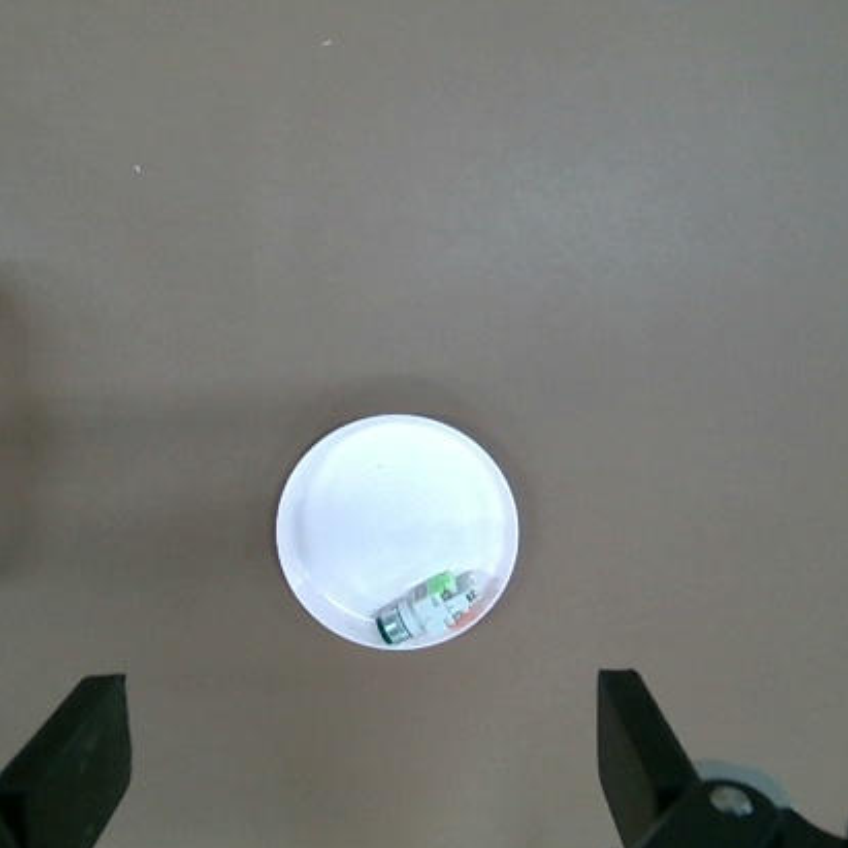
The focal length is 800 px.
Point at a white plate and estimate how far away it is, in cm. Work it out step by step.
Location: (395, 502)
Edges: (277, 532), (518, 532)
Span in pixels = 518 - 277 = 241 px
True span ≈ 18.5 cm
Depth = focal length * true span / span in pixels = 800 * 18.5 / 241 = 61.4 cm
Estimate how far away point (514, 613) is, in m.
0.633
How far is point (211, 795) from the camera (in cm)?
65.6
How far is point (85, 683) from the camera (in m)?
0.151
